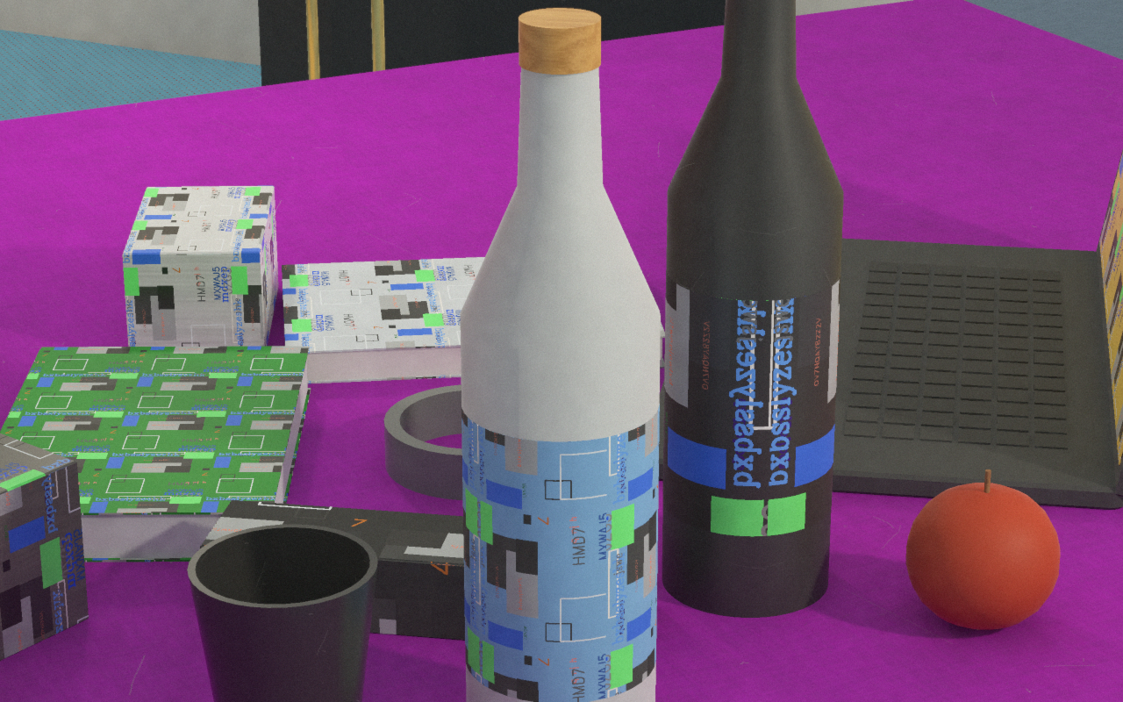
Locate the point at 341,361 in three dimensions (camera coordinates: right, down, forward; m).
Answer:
(-0.119, 0.006, 1.429)

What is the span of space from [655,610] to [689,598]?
5.65 inches

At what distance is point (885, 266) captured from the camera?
1566 millimetres

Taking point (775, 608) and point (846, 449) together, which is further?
point (846, 449)

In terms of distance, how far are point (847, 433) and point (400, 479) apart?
0.743 feet

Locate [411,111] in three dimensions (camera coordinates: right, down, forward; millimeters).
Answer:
(-109, -173, 1915)

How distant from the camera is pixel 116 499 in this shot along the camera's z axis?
1231mm

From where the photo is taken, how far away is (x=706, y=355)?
113.5 centimetres

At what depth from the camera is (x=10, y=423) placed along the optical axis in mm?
1315

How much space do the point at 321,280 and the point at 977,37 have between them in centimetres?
77.7

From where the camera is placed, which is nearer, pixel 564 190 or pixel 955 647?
pixel 564 190

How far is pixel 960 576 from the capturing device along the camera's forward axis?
3.712 feet

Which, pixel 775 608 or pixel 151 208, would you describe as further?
pixel 151 208

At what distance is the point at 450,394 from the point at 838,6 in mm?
2638

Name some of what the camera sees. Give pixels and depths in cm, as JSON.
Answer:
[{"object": "box", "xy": [202, 267], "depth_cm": 144.0}]

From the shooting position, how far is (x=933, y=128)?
1.87 meters

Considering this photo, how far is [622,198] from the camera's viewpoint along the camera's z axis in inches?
67.99

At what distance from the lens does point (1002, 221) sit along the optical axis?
1683 millimetres
